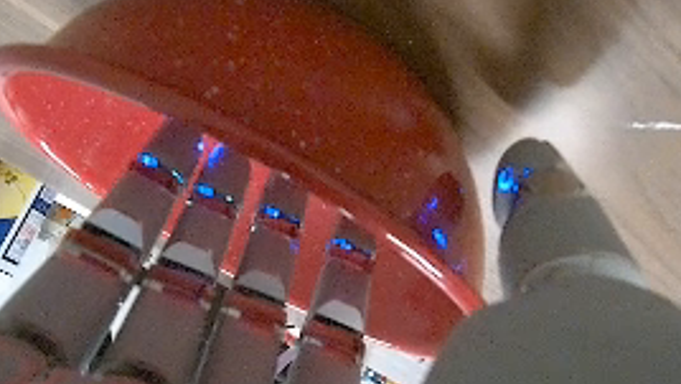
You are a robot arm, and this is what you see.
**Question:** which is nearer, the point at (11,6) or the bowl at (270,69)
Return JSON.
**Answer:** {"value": "bowl at (270,69)"}

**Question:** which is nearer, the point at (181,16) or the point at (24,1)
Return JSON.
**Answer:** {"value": "point at (181,16)"}

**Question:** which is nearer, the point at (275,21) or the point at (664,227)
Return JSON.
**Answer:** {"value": "point at (275,21)"}

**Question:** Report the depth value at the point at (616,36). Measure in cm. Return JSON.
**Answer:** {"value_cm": 12.1}

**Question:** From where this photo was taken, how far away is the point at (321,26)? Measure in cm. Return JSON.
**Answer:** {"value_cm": 12.8}

